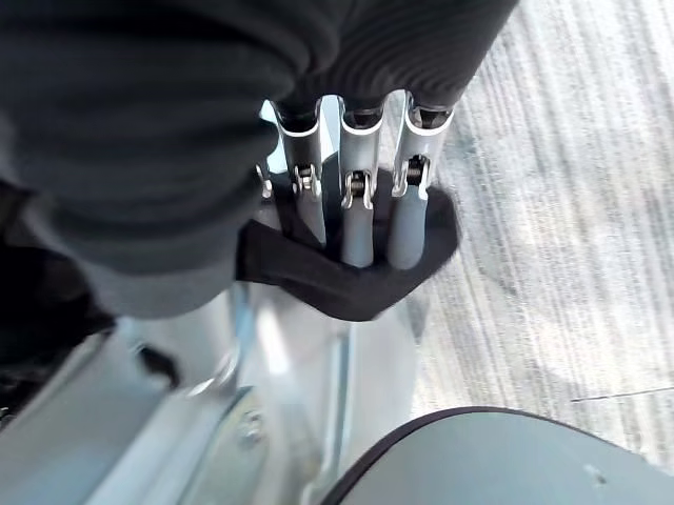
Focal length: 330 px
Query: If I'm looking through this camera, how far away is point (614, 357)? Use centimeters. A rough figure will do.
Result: About 37 centimeters
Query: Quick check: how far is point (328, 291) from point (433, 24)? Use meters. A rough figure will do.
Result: About 0.09 meters
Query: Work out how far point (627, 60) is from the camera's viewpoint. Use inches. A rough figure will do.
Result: About 13 inches
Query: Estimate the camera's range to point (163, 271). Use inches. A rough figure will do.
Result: About 3 inches
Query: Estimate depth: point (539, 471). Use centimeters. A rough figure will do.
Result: About 12 centimeters
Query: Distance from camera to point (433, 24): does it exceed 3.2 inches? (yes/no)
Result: No
